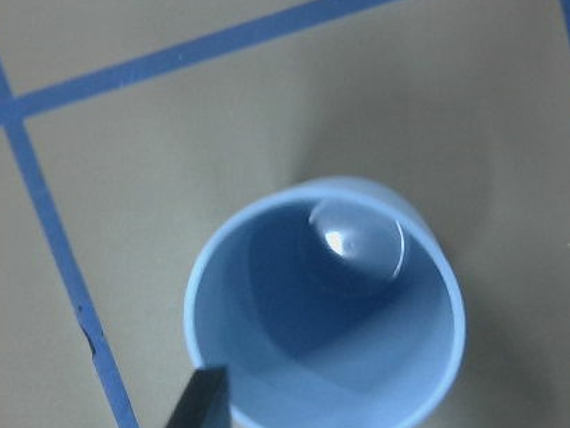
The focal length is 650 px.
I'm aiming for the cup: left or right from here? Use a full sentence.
The lateral correction needed for the cup is to the left.
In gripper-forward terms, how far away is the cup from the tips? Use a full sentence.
Measured along the approach axis, the fingertips are short of the cup by 11.8 centimeters.
